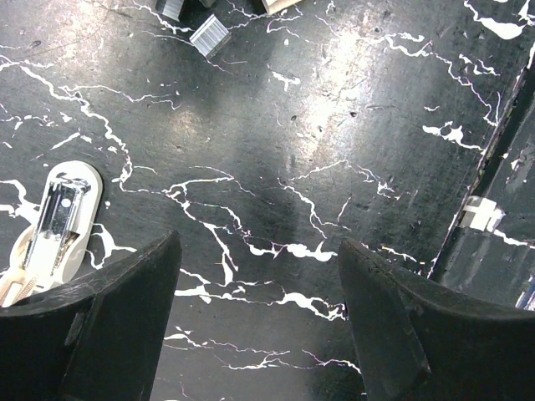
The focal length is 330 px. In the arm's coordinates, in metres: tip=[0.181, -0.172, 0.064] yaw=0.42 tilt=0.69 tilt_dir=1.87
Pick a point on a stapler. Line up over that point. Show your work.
Stapler: pixel (53, 224)
Going straight down, the gripper lands at: (250, 218)
Error right in the picture ≈ -0.107 m
Error up in the picture ≈ 0.002 m
Picture right, in the arm's axes = (cos(yaw), sin(yaw)) = (cos(0.42), sin(0.42)) = (0.913, 0.408)
Picture up, in the arm's axes = (-sin(yaw), cos(yaw)) = (-0.408, 0.913)
Move = error right × picture right + error up × picture up = -0.107 × (0.913, 0.408) + 0.002 × (-0.408, 0.913) = (-0.099, -0.042) m
New position = tip + move = (0.181, -0.172) + (-0.099, -0.042) = (0.082, -0.214) m
Length of the move = √((-0.099)² + (-0.042)²) = 0.108 m
Already lined up (within 0.02 m)? 0.108 ≥ 0.02, so no
